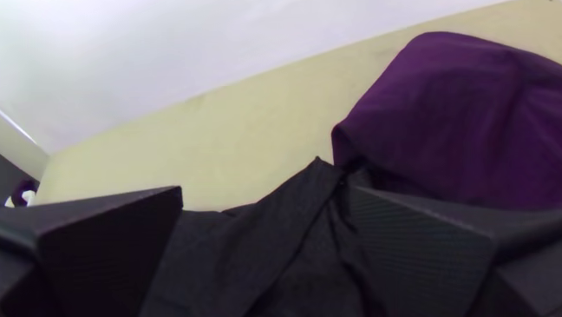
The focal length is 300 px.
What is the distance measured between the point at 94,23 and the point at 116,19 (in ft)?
0.198

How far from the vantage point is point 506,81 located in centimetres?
18.3

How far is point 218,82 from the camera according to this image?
0.600 metres

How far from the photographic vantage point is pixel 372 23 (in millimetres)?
463

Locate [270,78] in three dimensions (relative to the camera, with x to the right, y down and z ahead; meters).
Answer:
(-0.015, -0.114, 0.416)

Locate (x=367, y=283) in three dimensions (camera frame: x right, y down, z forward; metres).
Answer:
(0.064, 0.095, 0.204)

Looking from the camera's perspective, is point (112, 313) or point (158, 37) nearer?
point (112, 313)

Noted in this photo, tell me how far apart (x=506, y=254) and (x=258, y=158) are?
31.7 centimetres

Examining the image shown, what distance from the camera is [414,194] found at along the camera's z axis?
8.28 inches

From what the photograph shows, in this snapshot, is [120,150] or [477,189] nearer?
[477,189]

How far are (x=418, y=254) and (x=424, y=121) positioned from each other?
0.157 metres

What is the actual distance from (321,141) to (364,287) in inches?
6.61

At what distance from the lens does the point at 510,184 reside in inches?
6.46

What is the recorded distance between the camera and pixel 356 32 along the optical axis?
1.578 ft

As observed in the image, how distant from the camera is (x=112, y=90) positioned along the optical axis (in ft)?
2.105

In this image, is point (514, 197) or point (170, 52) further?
point (170, 52)

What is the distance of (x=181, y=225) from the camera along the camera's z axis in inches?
11.98
